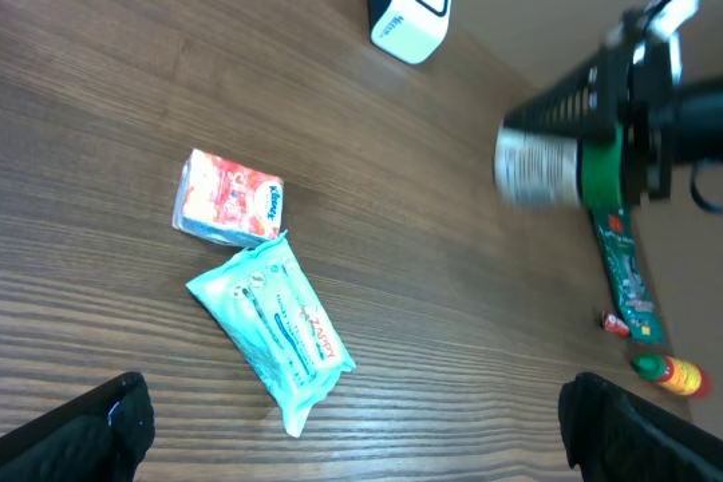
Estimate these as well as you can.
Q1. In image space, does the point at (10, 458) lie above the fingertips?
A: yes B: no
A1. B

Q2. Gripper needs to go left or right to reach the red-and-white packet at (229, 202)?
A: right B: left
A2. B

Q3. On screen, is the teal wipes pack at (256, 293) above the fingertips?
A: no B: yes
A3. B

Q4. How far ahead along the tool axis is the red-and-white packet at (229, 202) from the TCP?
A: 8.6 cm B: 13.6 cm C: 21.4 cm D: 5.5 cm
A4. C

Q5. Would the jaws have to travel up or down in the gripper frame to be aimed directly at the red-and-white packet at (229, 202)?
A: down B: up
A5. A

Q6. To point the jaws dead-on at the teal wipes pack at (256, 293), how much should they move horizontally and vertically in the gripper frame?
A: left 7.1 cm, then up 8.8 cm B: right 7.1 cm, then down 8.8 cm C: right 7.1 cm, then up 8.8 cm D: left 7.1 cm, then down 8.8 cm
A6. D

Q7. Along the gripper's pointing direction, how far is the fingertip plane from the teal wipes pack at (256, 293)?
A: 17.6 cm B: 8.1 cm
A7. A

